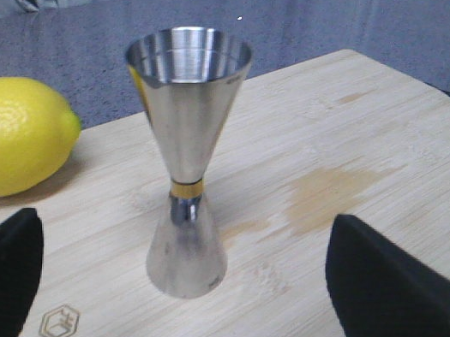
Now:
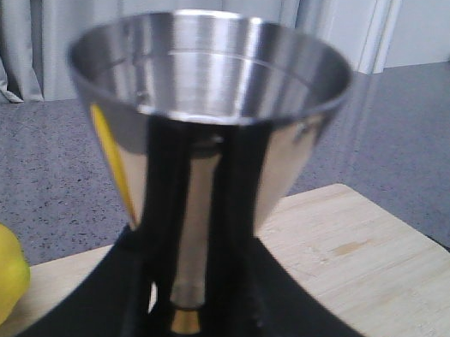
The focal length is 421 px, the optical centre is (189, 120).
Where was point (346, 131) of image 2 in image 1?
[354, 7]
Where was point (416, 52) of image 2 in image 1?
out of view
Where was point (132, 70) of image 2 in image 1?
moved
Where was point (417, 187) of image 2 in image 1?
[422, 49]
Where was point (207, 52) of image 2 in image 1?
moved
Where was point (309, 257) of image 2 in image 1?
[316, 107]
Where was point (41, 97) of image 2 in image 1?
[55, 4]
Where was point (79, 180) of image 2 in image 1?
[104, 71]
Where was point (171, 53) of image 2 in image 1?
moved
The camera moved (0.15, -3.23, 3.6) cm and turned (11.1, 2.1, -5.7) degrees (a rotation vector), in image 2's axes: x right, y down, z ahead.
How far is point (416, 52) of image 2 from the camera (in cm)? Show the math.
Same point in image 1: out of view, so can't triangulate
Depth: about 98.1 cm
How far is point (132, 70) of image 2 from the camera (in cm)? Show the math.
Same point in image 1: it moved, so can't triangulate
Depth: about 9.0 cm
